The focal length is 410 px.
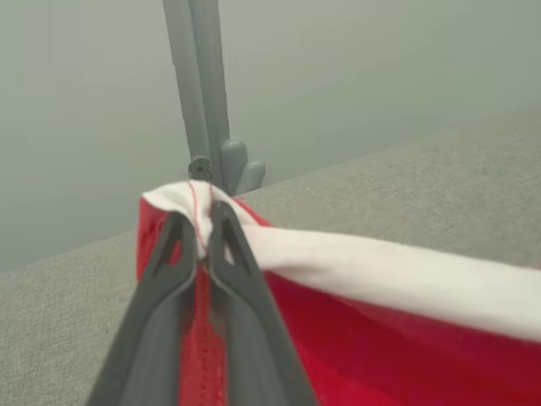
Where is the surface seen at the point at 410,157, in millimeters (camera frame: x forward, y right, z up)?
(307, 96, 32)

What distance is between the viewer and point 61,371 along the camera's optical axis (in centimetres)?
17.4

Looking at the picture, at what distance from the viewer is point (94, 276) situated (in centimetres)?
22.5

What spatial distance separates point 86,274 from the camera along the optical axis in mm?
226

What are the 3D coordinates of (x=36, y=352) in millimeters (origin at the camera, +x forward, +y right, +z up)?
(181, -112, -73)

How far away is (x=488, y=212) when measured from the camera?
26.1cm

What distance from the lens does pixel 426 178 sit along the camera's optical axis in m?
0.285

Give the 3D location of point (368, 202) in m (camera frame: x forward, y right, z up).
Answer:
(0.259, 0.057, 0.001)

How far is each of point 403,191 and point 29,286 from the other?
23.3 centimetres

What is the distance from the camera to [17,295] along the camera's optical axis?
21.2 centimetres

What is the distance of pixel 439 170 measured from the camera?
0.971 feet

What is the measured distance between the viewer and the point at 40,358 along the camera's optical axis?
0.586 feet

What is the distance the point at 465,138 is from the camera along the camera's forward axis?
342 millimetres
